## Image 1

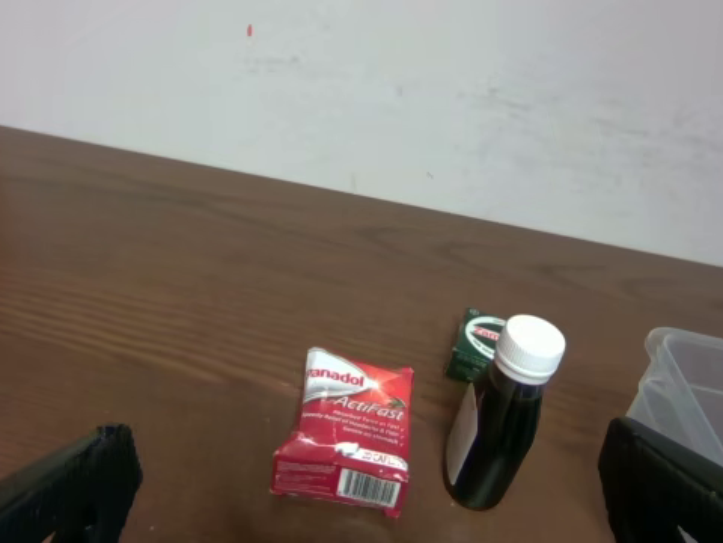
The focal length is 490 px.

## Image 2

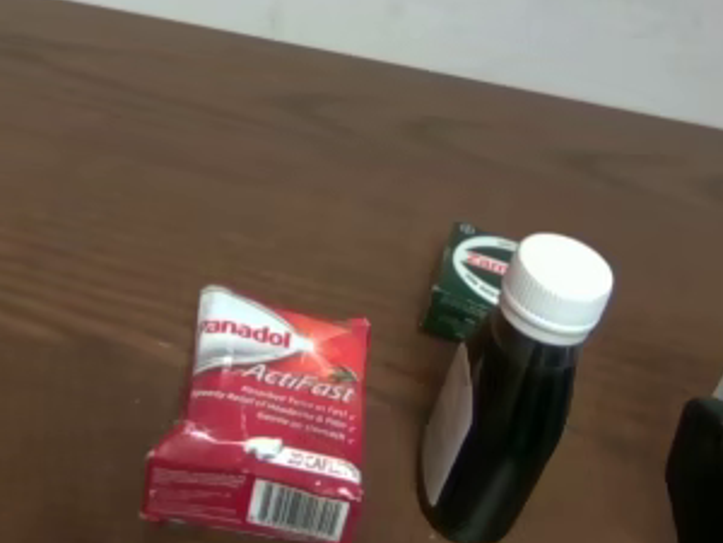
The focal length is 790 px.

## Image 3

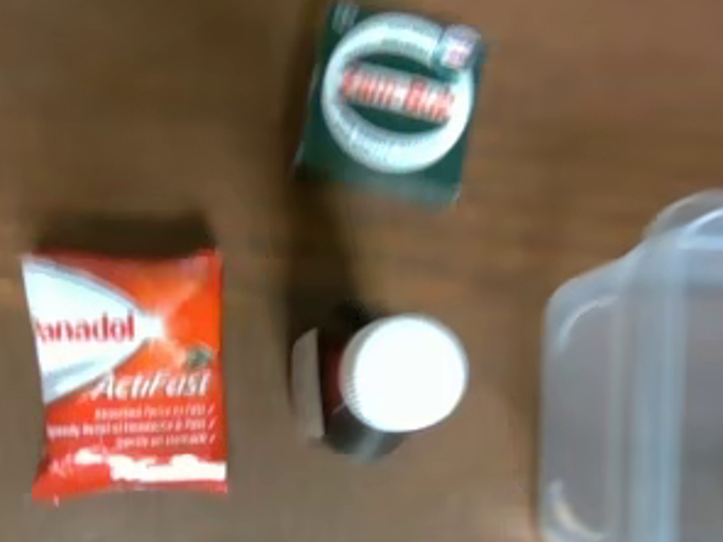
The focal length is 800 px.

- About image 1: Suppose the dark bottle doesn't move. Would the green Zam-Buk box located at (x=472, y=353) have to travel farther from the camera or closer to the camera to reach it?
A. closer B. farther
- A
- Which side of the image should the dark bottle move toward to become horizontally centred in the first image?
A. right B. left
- B
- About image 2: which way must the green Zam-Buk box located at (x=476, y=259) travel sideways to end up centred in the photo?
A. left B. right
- A
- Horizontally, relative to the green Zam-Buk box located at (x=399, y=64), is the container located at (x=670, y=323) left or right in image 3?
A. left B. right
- B
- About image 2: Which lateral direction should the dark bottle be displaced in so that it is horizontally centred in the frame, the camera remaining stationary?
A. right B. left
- B
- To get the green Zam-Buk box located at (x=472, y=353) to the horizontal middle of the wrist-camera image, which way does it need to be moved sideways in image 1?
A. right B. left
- B
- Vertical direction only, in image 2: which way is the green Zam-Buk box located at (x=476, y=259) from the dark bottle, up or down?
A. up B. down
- A
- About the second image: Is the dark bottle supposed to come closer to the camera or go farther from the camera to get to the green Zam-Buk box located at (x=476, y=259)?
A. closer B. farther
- B
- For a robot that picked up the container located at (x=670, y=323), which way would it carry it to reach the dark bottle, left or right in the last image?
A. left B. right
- A
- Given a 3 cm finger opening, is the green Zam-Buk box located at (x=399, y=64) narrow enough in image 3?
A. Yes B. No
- B
